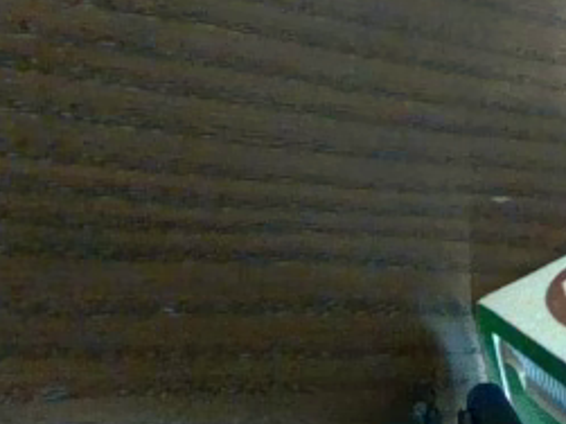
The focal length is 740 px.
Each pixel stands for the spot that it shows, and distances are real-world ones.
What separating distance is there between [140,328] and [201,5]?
1.35 inches

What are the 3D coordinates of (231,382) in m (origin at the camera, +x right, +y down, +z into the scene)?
(-0.005, 0.019, 0.088)

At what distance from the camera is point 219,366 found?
0.09 metres

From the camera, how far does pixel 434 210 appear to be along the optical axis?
3.55 inches

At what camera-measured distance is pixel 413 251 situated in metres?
0.09

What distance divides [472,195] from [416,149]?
0.034ft

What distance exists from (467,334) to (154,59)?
0.05 meters

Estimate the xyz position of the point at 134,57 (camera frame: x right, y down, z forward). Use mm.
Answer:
(-14, -15, 76)

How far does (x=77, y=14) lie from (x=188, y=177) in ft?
0.06

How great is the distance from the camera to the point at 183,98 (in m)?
0.08

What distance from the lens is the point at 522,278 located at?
0.10 metres

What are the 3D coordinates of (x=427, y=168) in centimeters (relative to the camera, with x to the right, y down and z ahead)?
(1.8, -0.5, 8.9)

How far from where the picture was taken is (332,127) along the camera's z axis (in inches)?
3.30

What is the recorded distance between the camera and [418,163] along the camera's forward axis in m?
0.09

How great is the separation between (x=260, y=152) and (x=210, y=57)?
11mm

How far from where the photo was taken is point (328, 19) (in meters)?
0.08

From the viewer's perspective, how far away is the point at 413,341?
0.308 ft

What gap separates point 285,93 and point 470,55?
0.078ft
